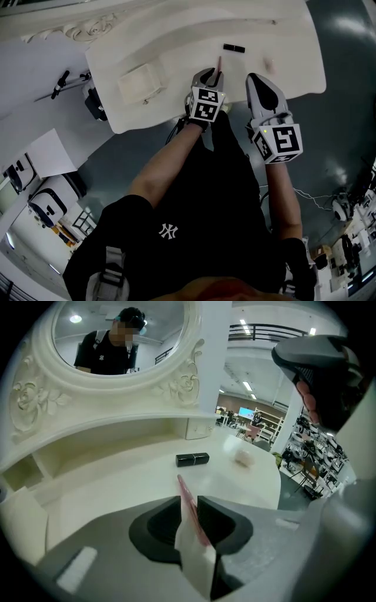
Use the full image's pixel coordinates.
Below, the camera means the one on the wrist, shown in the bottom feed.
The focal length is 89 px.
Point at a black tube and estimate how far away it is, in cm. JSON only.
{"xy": [191, 460], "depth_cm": 18.0}
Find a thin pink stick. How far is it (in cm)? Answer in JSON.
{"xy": [184, 488], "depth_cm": 13.4}
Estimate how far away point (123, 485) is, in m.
0.118
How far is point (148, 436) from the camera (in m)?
0.280
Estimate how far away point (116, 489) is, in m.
0.110
